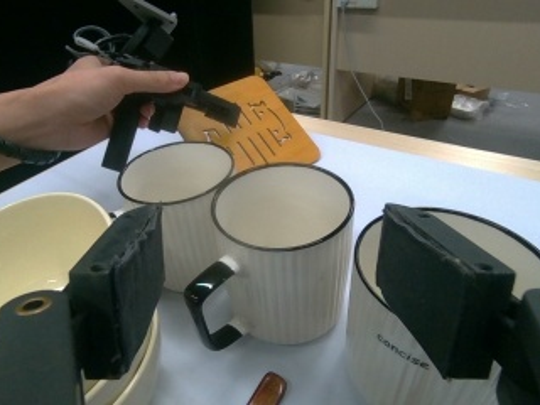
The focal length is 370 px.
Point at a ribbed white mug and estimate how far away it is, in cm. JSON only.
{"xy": [284, 205], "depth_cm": 26.9}
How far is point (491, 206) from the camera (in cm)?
34.4
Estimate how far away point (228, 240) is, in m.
0.204
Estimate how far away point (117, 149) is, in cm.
36.4
